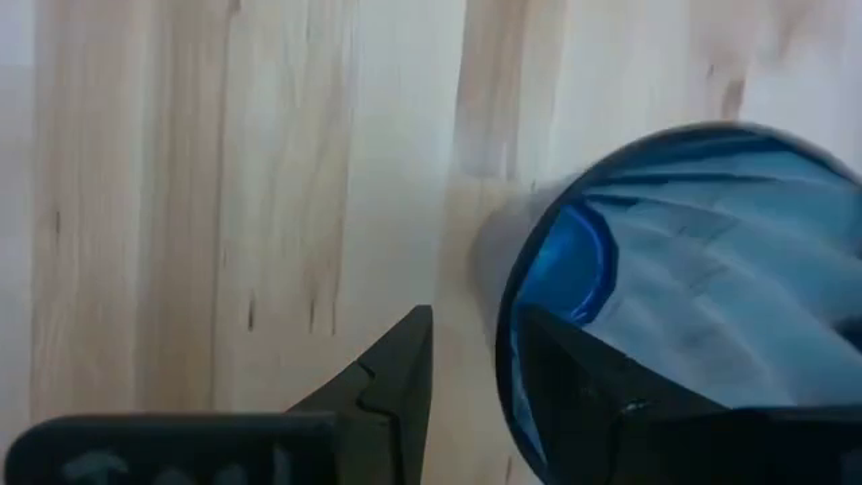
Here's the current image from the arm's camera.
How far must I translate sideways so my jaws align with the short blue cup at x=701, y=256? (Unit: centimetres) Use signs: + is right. 11.2
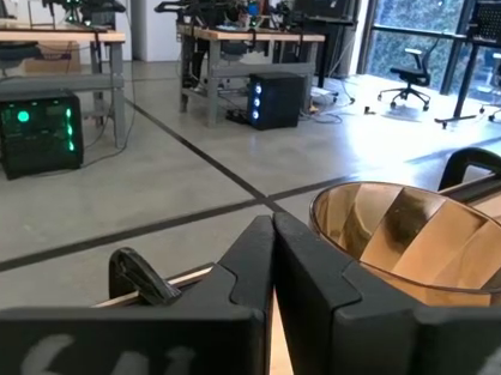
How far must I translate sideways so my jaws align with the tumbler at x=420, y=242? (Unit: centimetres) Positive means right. 8.6
